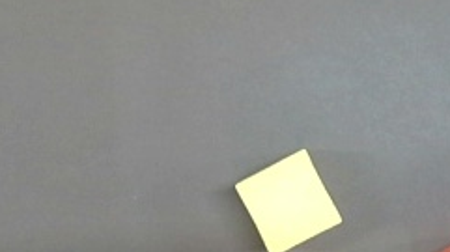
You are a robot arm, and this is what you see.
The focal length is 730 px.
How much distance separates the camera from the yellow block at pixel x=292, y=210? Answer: Depth: 54.3 cm.
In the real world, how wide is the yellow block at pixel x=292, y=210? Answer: Maybe 5.9 cm.
